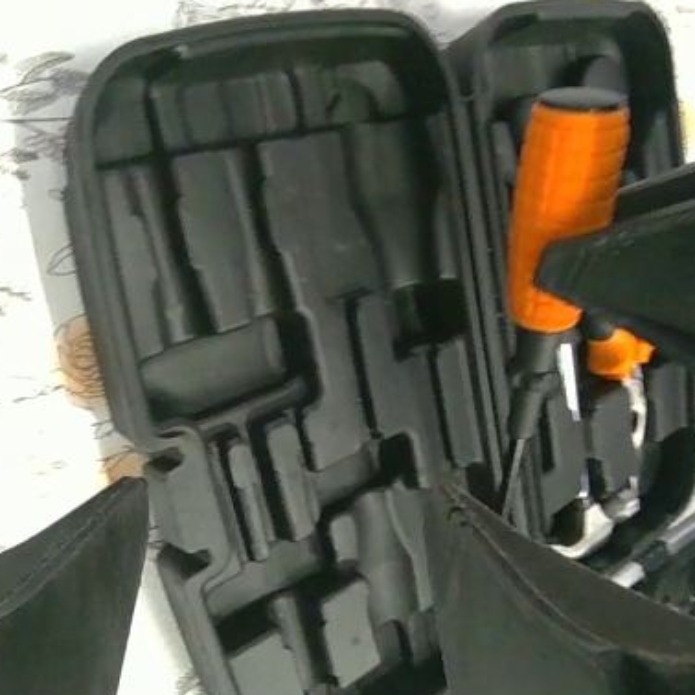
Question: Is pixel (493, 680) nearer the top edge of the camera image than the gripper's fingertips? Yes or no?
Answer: No

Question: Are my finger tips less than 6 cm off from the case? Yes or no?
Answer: No

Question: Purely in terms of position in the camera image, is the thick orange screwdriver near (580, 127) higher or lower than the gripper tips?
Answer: Higher

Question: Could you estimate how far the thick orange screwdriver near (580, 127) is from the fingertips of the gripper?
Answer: 11.7 cm

